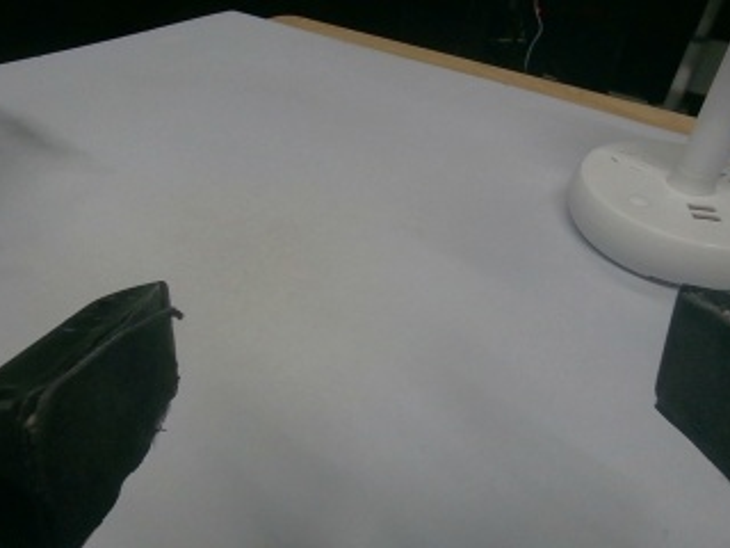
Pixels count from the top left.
Looking at this photo, what's the depth of point (x=188, y=69)?

0.477 m

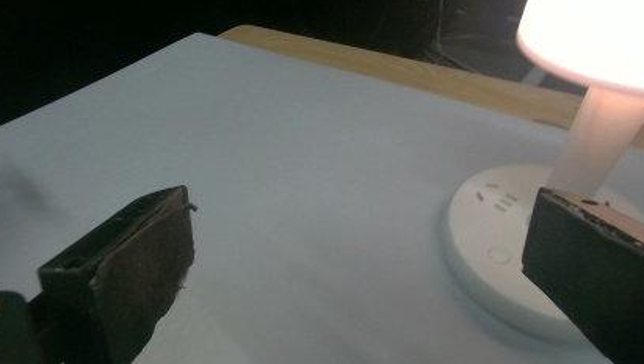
Looking at this photo, what's the depth of point (x=486, y=206)?

0.221 m

